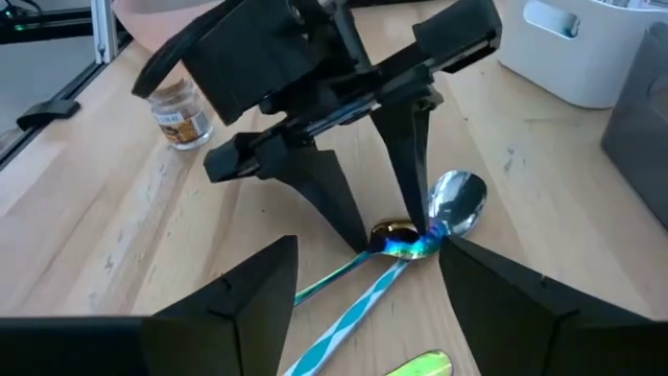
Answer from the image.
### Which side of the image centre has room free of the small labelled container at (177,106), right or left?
right

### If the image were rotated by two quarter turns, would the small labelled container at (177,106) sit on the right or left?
right

